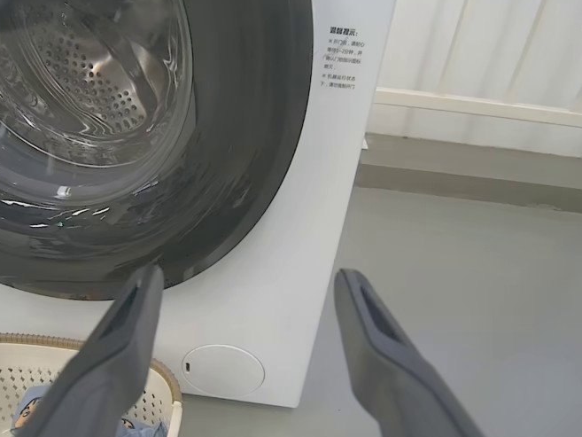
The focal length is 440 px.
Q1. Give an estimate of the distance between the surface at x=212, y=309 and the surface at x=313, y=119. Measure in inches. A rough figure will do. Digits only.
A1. 10

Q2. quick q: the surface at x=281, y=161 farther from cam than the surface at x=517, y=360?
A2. No.

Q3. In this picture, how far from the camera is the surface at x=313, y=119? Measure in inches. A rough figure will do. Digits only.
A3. 15

